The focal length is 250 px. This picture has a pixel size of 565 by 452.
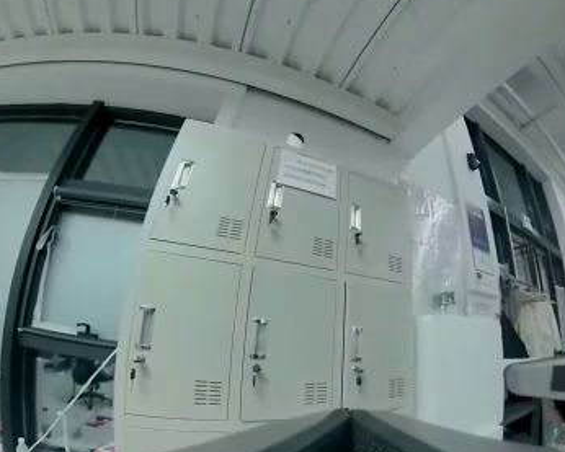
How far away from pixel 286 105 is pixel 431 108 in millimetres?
992

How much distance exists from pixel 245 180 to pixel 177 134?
142.9 cm

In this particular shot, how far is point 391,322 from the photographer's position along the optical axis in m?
0.742

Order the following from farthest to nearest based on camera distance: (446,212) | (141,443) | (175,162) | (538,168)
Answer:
(538,168) > (446,212) > (175,162) > (141,443)

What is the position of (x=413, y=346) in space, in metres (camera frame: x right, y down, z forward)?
(0.453, 0.416, 0.717)

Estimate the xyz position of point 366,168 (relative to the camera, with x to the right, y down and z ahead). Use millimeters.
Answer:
(566, -417, 1705)

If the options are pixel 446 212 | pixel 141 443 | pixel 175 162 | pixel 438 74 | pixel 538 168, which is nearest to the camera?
pixel 141 443

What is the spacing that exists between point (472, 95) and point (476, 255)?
1.252 m

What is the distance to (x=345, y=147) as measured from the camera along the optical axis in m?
1.741

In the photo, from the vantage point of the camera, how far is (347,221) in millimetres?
877

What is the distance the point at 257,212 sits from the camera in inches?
31.71

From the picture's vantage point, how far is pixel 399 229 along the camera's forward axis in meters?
0.930

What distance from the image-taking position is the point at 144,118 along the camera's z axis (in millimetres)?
1864

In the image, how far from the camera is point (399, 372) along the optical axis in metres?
0.663

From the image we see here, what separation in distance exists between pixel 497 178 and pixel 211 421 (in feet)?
15.031

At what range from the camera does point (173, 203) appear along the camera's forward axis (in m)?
0.759

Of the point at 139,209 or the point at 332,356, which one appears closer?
the point at 332,356

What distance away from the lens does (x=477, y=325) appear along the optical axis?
0.769 meters

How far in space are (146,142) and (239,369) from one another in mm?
1878

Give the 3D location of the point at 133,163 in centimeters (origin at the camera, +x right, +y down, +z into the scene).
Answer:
(-107.1, -47.2, 179.2)

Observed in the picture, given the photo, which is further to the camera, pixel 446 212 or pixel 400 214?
pixel 446 212

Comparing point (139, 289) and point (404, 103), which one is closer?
point (139, 289)

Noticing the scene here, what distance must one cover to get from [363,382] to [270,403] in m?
0.295
